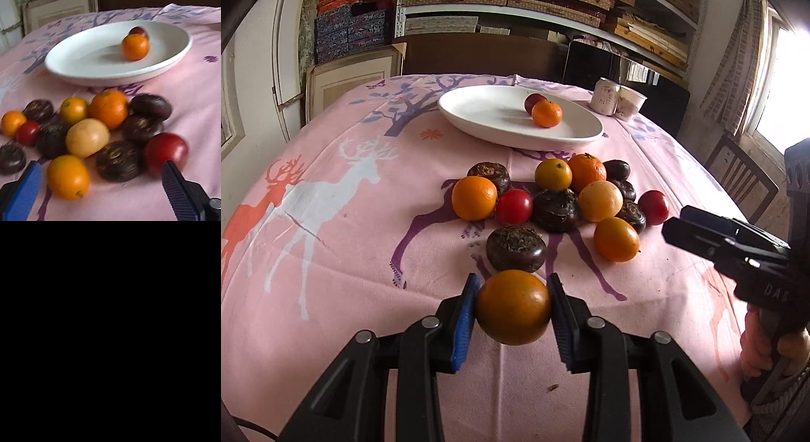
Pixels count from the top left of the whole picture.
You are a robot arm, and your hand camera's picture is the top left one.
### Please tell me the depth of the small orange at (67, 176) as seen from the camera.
15.3 cm

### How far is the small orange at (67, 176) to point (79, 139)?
3.6 cm

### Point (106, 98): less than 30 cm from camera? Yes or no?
yes

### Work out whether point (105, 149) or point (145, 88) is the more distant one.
point (145, 88)

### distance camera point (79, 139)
17.7 cm

